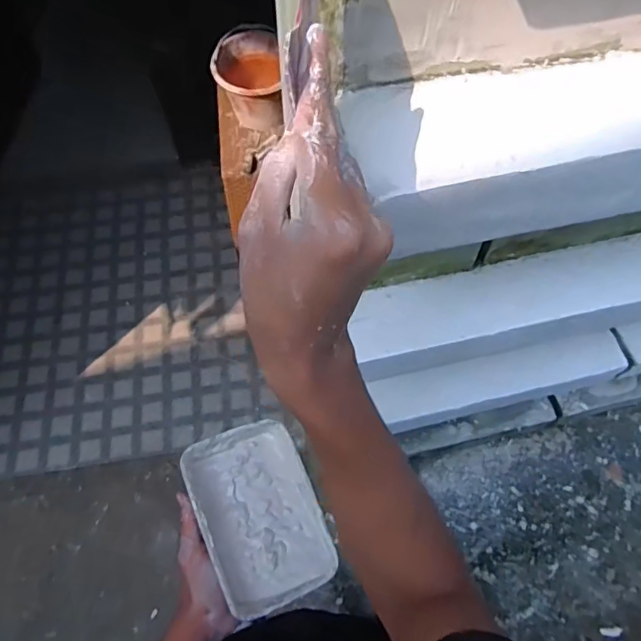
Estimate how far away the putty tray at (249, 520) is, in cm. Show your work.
Opposite edges: (224, 431), (289, 604)
Actual size: about 18.5 cm
Size in pixels = sqrt((289 - 224)^2 + (604 - 431)^2) = 185 px
Focal length: about 500 px
Distance from the camera = focal length * actual size / size in pixels = 500 * 18.5 / 185 = 50.0 cm
